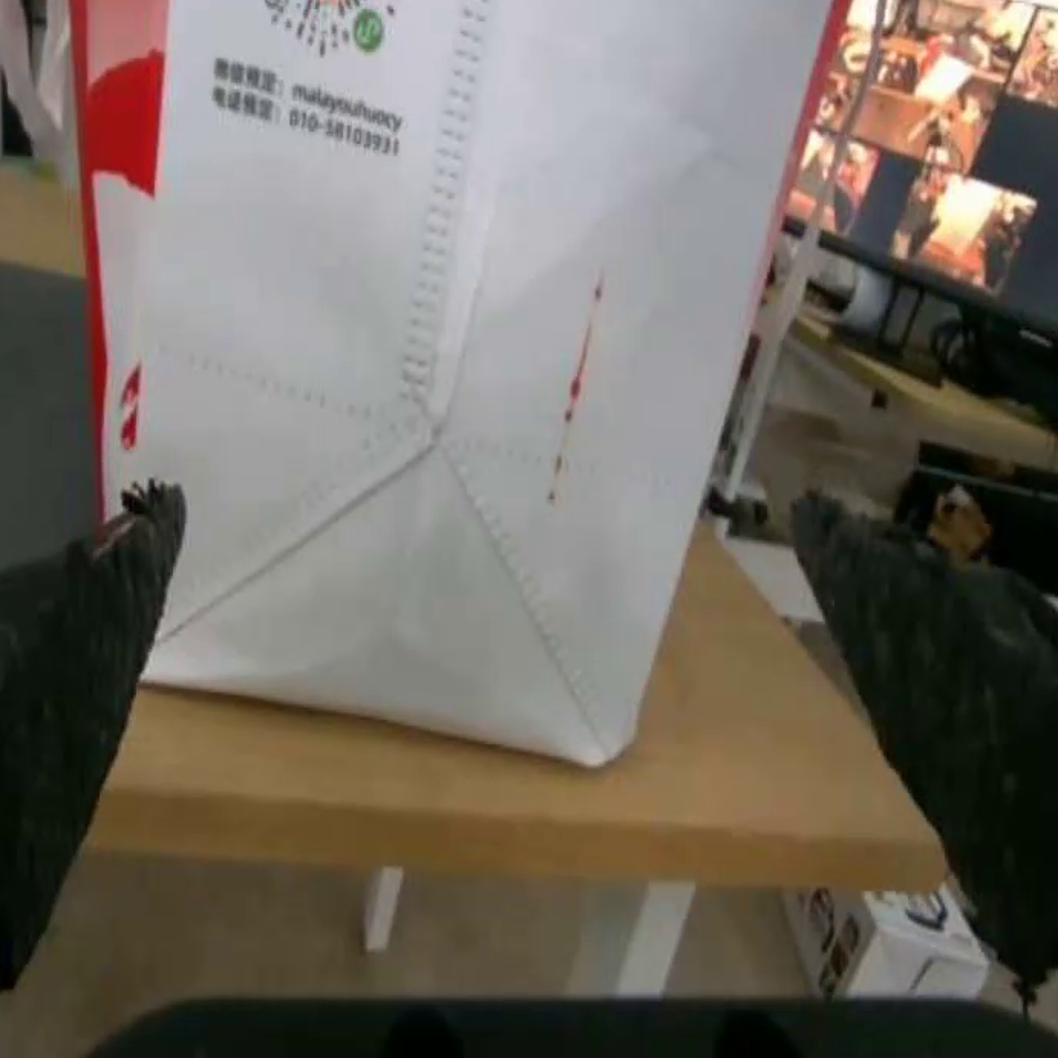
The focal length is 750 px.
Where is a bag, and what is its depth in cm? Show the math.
Position in the image: (427, 256)
Endpoints: (98, 362), (737, 362)
Size in the image = 737 - 98 = 639 px
Actual size ≈ 21.9 cm
Distance = focal length × actual size / size in the image = 750 × 21.9 / 639 = 25.7 cm
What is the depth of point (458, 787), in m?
0.28
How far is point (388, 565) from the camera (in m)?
0.26
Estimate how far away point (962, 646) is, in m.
0.09
